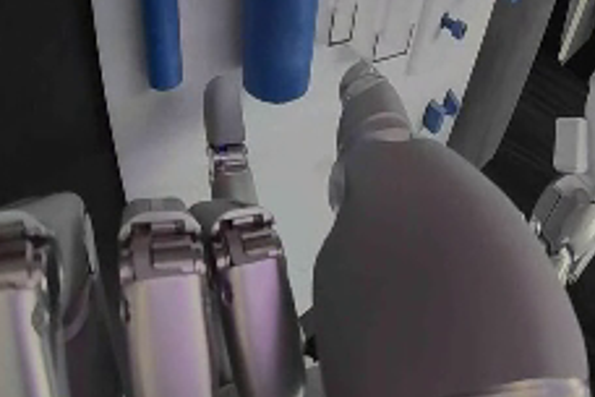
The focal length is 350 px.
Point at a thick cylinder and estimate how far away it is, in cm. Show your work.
Location: (280, 9)
Edges: (243, 8), (316, 12)
Apparent size = sqrt((316 - 243)^2 + (12 - 8)^2) = 73 px
Real size ≈ 2.9 cm
Depth = focal length * real size / apparent size = 350 * 2.9 / 73 = 13.9 cm
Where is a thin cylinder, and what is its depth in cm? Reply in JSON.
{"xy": [160, 6], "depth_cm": 11.4}
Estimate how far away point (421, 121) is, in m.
0.331
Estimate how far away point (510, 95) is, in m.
0.629
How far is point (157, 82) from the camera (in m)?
0.130
